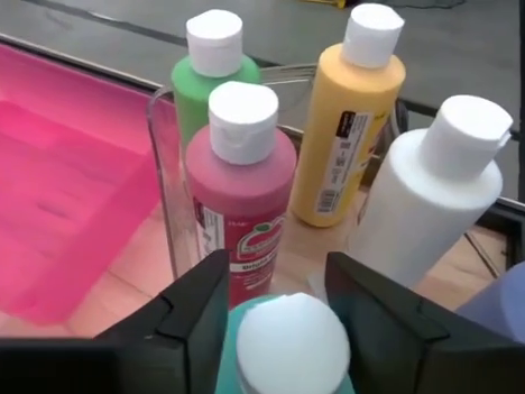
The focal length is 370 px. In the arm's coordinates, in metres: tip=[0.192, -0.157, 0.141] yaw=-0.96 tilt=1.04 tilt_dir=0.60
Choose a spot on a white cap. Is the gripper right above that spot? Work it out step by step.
White cap: pixel (289, 344)
Where the gripper would land: (255, 389)
Gap right in the image: about -0.001 m
Gap up in the image: about -0.029 m, ignoring height (the point only appears above the landing spot because of the viewpoint)
Image right, in the arm's axes = (cos(yaw), sin(yaw)) = (cos(-0.96), sin(-0.96)) = (0.574, -0.819)
Image up, in the arm's axes = (-sin(yaw), cos(yaw)) = (0.819, 0.574)
Move = gap right * image right + gap up * image up = -0.001 * (0.574, -0.819) + (-0.029) * (0.819, 0.574) = (-0.024, -0.016) m
New position = tip + move = (0.192, -0.157) + (-0.024, -0.016) = (0.168, -0.173) m
Distance to move = sqrt((-0.024)^2 + (-0.016)^2) = 0.029 m
Lined up (within 0.02 m)? 0.029 >= 0.02, so no
